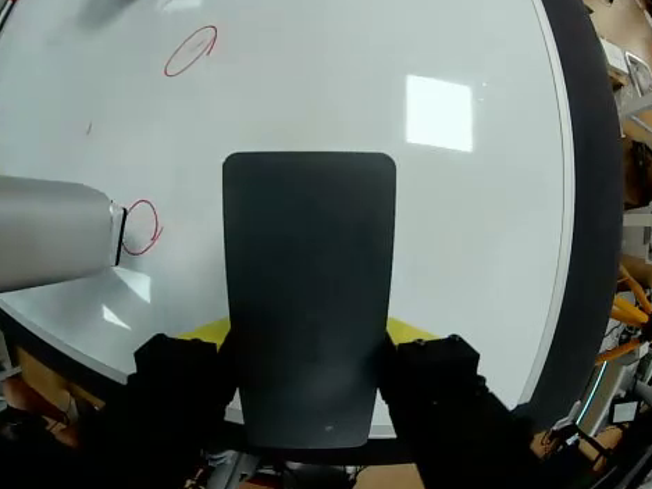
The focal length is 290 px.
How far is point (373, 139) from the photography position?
0.193m

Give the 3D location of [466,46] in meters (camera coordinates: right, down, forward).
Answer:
(0.124, -0.161, 0.184)

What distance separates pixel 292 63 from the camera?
186mm

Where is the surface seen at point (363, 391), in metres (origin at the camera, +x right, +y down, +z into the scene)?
(0.015, 0.055, 0.100)

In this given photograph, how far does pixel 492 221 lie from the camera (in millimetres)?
199

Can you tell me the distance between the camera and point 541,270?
0.669 ft

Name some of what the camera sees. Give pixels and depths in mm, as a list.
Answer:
- eraser (310,279): 90 mm

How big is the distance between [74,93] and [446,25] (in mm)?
367

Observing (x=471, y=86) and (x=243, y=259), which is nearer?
(x=243, y=259)

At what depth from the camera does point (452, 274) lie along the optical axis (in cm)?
20.3

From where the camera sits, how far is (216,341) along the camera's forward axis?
9.1cm

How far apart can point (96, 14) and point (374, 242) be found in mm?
382

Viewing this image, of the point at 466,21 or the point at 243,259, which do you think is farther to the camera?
the point at 466,21

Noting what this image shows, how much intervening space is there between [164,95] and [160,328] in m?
0.193

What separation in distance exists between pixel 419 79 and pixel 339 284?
179 millimetres

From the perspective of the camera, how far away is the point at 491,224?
19.9 cm

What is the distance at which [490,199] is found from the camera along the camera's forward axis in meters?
0.198
